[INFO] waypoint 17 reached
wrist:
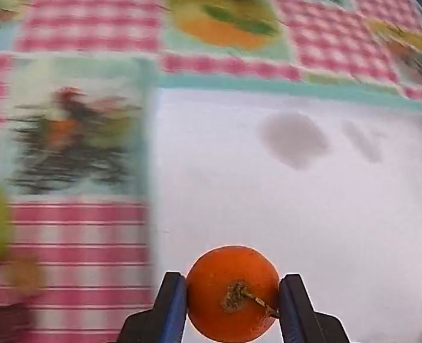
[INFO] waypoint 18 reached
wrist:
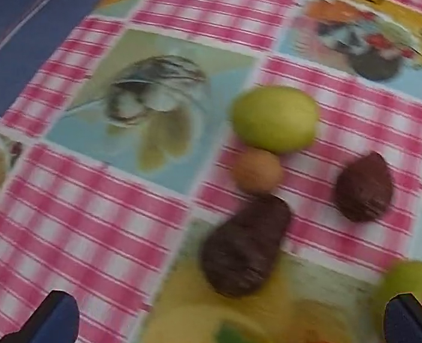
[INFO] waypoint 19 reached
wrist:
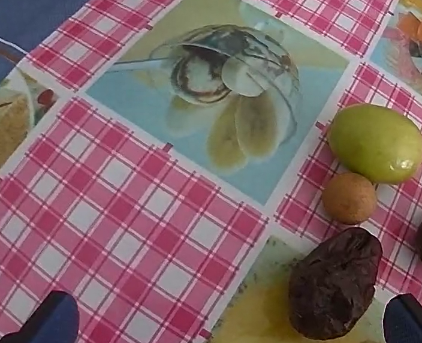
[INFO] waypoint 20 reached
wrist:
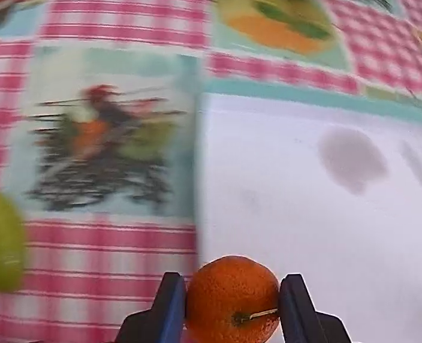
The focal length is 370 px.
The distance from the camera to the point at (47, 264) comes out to 18.0 centimetres.
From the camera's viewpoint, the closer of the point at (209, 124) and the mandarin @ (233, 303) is the mandarin @ (233, 303).
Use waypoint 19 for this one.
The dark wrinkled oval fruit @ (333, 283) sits 13.6 centimetres from the camera.
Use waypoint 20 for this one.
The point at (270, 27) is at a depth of 28.3 centimetres.
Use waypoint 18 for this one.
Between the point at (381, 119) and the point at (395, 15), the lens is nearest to the point at (381, 119).
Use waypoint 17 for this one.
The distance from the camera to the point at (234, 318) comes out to 11.8 centimetres.
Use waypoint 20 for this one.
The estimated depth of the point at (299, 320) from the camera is 9.0 centimetres.
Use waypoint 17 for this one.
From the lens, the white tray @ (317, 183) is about 27.4 centimetres away.
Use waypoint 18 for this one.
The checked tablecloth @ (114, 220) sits 20.9 centimetres from the camera.
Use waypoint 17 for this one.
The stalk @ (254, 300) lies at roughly 11.8 centimetres from the camera.
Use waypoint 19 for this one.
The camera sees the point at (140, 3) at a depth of 22.3 centimetres.
